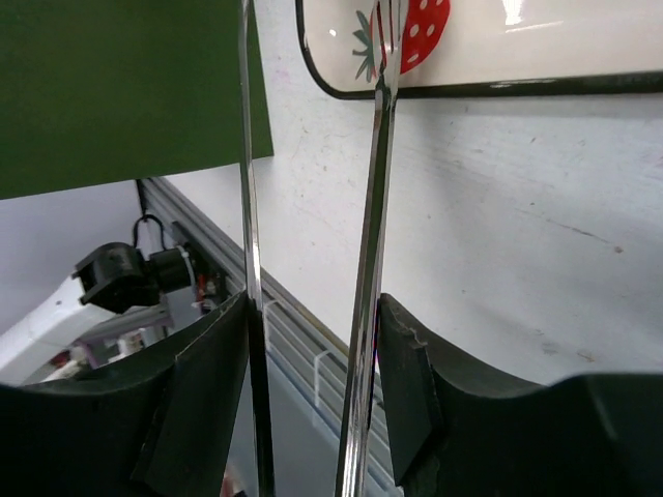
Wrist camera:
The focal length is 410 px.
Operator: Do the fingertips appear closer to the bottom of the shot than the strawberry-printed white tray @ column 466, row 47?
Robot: Yes.
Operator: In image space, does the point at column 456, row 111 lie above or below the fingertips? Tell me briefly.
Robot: In the picture, the point at column 456, row 111 is above the fingertips.
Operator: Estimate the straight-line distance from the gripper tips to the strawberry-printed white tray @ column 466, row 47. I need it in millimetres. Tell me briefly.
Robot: The strawberry-printed white tray @ column 466, row 47 is located 125 millimeters from the end effector's fingertips.
